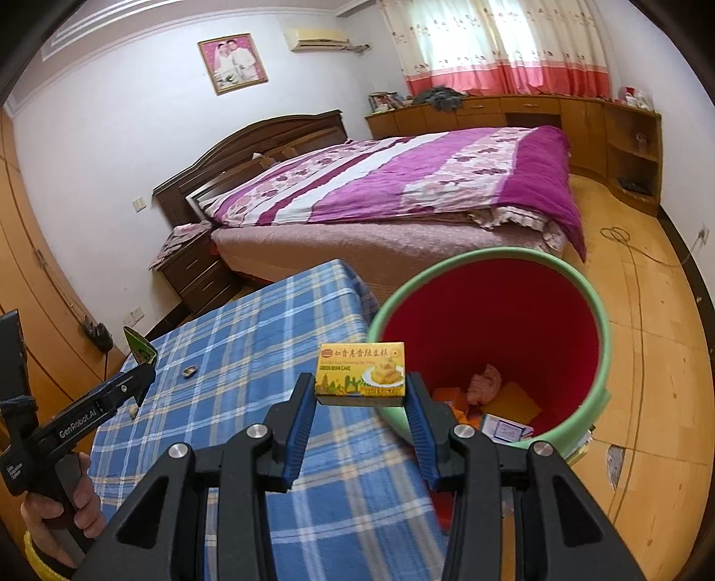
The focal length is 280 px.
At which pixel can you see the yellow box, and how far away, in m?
[361, 369], 0.117 m

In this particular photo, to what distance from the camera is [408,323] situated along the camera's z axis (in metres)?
0.322

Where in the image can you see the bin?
[601,358]

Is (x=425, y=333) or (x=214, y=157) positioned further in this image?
(x=214, y=157)

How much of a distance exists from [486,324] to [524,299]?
74mm

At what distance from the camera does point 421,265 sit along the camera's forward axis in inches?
27.44

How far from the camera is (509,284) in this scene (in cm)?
30.9

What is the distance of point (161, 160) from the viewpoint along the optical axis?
1425mm

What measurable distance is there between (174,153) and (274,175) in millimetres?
864

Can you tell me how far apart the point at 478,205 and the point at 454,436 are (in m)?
0.633

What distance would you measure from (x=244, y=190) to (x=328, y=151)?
0.874m

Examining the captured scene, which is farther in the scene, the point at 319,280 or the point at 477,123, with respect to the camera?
the point at 477,123

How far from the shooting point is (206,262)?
1629 mm

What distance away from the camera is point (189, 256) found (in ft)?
5.018

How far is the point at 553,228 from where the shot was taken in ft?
1.532

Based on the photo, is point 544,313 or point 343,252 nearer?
point 544,313

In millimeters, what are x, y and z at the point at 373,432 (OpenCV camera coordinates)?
(13, 106, 222)

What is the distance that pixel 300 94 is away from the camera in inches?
83.40

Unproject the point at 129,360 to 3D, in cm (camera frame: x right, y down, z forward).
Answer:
(-54.1, 11.7, 47.3)
